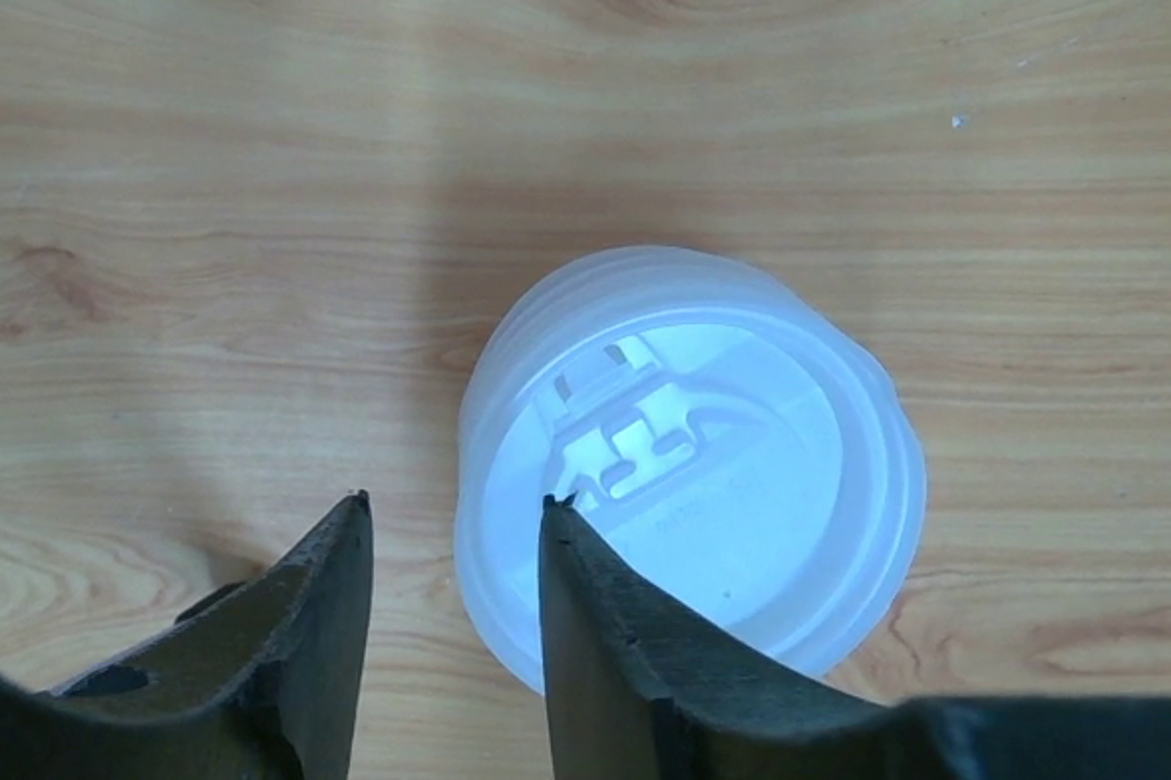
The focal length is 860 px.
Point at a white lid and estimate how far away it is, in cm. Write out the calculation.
Location: (672, 398)
Endpoints: (462, 477), (919, 448)
Apparent size = √((919 − 462)² + (477 − 448)²) = 458 px
Physical size ≈ 8.7 cm
Depth = focal length × physical size ÷ apparent size = 860 × 8.7 ÷ 458 = 16.3 cm
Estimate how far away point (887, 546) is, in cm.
17.1
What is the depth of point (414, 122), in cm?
20.8
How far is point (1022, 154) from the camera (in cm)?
20.8
